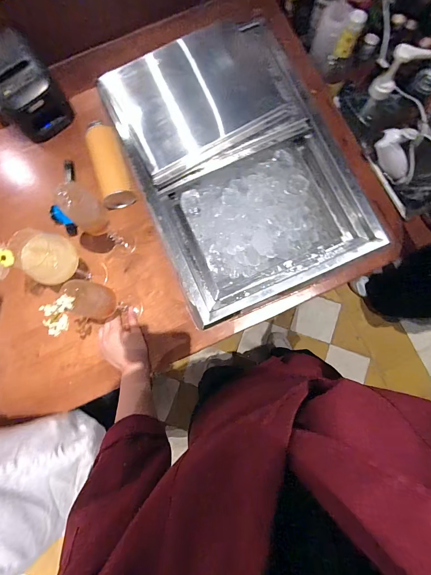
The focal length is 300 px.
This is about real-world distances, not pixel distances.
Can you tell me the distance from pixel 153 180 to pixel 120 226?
12.8 centimetres

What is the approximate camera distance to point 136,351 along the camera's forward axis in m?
0.583

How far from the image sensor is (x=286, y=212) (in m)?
0.773

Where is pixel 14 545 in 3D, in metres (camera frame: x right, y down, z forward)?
(-0.305, 0.392, 0.459)

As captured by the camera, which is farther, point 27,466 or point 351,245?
point 351,245

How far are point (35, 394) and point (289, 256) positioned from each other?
0.644 m

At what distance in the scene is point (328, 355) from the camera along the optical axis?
4.754 feet

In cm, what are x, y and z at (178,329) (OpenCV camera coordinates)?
(-7.8, 8.8, 63.3)

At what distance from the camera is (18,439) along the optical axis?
48.0cm

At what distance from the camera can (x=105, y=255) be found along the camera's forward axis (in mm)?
667

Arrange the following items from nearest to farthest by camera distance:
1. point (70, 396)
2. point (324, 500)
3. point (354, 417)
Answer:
point (324, 500)
point (354, 417)
point (70, 396)

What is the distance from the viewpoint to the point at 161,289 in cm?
64.8

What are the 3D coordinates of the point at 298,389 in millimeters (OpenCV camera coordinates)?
(88, 108, 320)

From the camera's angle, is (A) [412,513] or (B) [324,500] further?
(B) [324,500]

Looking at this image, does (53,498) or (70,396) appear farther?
(70,396)

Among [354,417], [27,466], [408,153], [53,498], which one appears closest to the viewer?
[354,417]

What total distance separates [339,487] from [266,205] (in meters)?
0.665

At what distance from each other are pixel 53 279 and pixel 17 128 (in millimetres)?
470

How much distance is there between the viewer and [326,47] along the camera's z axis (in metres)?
0.698

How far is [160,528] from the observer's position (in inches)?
9.41

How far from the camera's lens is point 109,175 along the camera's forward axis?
63.1 cm

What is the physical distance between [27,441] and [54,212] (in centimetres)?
43.3

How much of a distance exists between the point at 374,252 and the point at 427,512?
1.883ft
